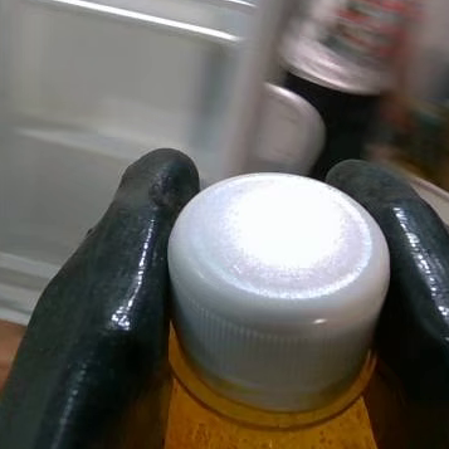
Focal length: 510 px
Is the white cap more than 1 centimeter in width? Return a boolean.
true

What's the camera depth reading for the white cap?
about 6.3 centimeters

